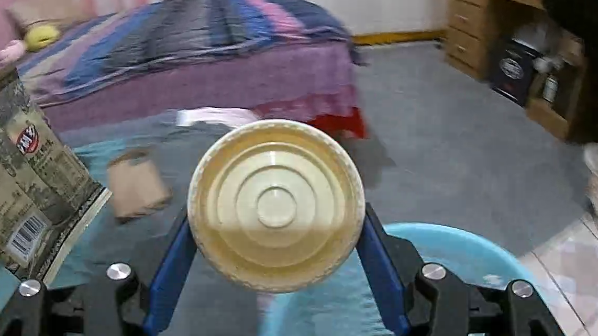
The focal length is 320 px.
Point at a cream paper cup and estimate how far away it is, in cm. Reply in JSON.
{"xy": [276, 205], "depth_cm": 11.1}
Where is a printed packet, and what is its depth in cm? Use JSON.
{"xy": [12, 179], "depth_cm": 14.7}
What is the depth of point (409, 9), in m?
2.317
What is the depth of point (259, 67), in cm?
98.3
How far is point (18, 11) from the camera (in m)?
1.887
